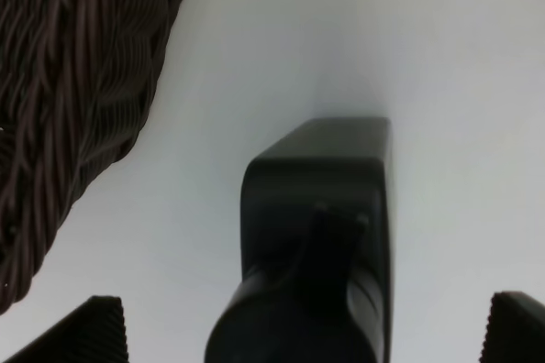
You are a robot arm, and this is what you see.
How far off is the dark basket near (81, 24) from the hand's fingertips?
Answer: The dark basket is 0.080 meters away.
